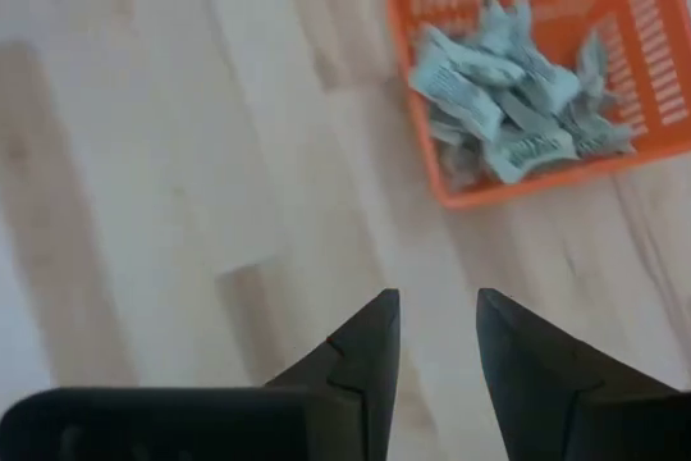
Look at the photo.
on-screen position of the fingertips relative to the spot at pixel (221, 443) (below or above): above
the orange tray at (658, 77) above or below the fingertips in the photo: above
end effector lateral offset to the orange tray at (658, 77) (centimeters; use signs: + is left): -13.3
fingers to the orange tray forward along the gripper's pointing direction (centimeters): 14.9
